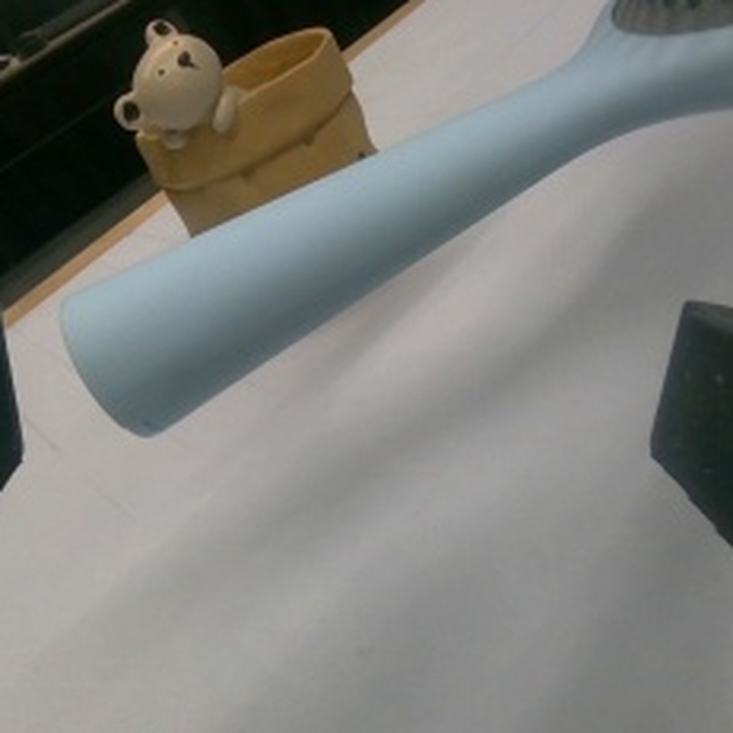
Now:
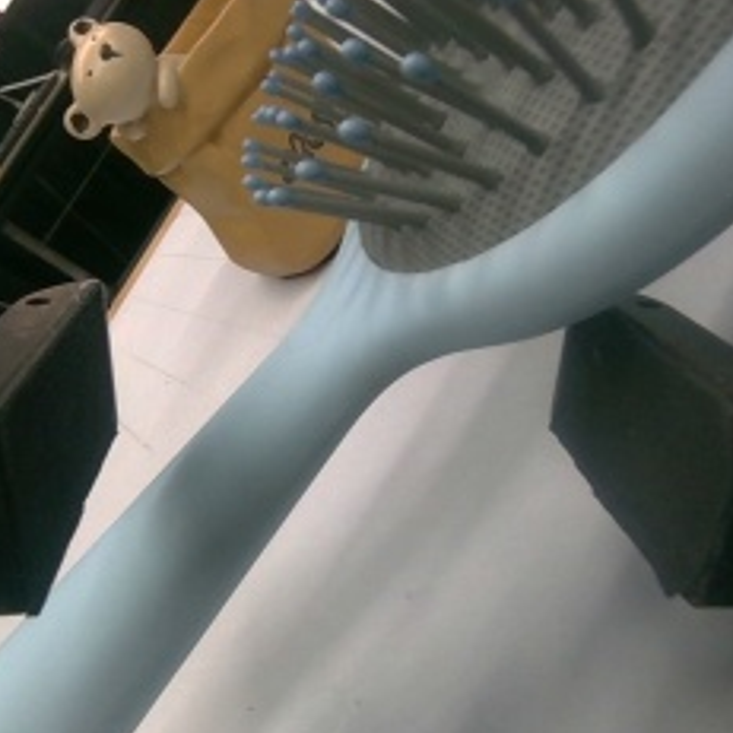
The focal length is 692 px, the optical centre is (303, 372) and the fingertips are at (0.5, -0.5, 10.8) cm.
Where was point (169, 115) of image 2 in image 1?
[214, 138]
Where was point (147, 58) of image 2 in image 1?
[216, 80]
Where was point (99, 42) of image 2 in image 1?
[180, 49]
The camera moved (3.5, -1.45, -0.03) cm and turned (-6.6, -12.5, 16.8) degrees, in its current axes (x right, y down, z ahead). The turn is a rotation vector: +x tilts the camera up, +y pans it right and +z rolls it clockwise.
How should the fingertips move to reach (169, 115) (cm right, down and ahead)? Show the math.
In image 1: (214, 138)
Lens distortion: small
With the camera's turn undone = (214, 138) rotated by (6.6, 12.5, -16.8) degrees = (285, 66)
Disparity in x = 285 - 169 = 116 px
Pixels from centre = 285 - 303 = -18 px
Depth = (focal length * move right - pixels from centre * move ahead) / disparity = (692 * 3.5 - (-18) * (-0.03)) / 116 = (2422 - 0.54) / 116 = 2421.46 / 116 = 20.9 cm
Right of the camera = (x - centre x) * depth / focal length = (169 - 303) * 20.9 / 692 = -4.0 cm
Down from the camera = (y - centre y) * depth / focal length = (115 - 372) * 20.9 / 692 = -7.8 cm
From the fingertips = (right, down, depth) - fingertips = (-4.0, -7.8, 20.9) - (0.5, -0.5, 10.8) = (-4.5, -7.3, 10.1) cm
Between the fingers? no
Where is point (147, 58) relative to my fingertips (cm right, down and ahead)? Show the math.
In image 1: (216, 80)
Lens distortion: small
With the camera's turn undone = (216, 80) rotated by (6.6, 12.5, -16.8) degrees = (269, 6)
Disparity in x = 269 - 147 = 122 px
Pixels from centre = 269 - 303 = -34 px
Depth = (focal length * move right - pixels from centre * move ahead) / disparity = (692 * 3.5 - (-34) * (-0.03)) / 122 = (2422 - 1.02) / 122 = 2420.98 / 122 = 19.8 cm
Right of the camera = (x - centre x) * depth / focal length = (147 - 303) * 19.8 / 692 = -4.5 cm
Down from the camera = (y - centre y) * depth / focal length = (58 - 372) * 19.8 / 692 = -9.0 cm
From the fingertips = (right, down, depth) - fingertips = (-4.5, -9.0, 19.8) - (0.5, -0.5, 10.8) = (-5.0, -8.5, 9.0) cm
Between the fingers? no
